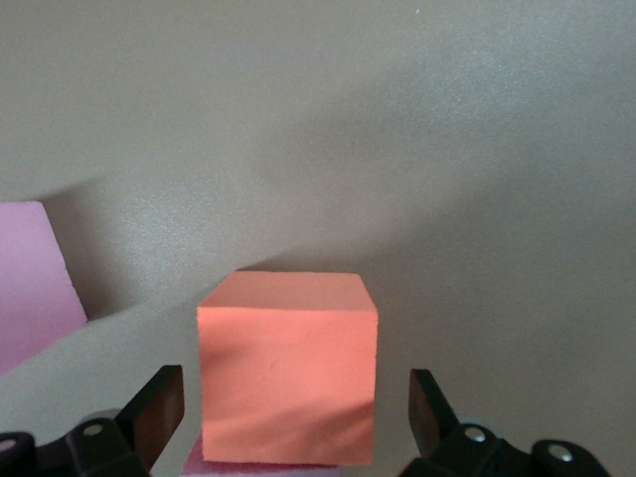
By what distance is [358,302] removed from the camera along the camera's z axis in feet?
0.473

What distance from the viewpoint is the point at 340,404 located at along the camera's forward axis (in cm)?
13.8

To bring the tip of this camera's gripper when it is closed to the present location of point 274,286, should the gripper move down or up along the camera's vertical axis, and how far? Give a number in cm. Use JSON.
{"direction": "up", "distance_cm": 4.4}

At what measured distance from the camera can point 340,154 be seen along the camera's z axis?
0.183 metres

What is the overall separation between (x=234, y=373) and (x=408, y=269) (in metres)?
0.099

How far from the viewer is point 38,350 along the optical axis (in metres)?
0.159

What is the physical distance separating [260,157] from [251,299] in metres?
0.073

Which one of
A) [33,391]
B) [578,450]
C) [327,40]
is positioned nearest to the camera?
[578,450]

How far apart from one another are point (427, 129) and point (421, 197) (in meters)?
0.032

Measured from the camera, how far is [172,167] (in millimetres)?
183

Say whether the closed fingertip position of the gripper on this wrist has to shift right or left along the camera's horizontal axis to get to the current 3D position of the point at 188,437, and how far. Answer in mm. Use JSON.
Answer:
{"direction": "left", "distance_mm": 60}

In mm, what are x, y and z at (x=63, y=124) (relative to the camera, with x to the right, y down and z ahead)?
(-121, -55, 179)

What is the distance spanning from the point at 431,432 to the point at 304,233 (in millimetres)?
103

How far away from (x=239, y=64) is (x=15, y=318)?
0.470 ft

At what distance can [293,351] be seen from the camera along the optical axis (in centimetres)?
13.5

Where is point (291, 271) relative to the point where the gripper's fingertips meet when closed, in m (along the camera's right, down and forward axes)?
(-0.004, -0.048, 0.027)

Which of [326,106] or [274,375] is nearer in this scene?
[274,375]

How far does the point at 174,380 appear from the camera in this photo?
0.142 meters

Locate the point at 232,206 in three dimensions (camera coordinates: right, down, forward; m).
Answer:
(-0.043, -0.018, 0.186)

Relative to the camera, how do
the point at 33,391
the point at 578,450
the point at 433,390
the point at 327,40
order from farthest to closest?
the point at 33,391
the point at 327,40
the point at 433,390
the point at 578,450

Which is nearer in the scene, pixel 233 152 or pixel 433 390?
pixel 433 390

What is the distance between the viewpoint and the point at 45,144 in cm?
18.0

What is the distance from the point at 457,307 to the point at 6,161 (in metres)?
0.230

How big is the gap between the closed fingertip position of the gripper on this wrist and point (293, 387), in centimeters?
3.0

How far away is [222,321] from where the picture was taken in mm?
133

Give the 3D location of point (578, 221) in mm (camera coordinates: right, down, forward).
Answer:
(129, -11, 191)
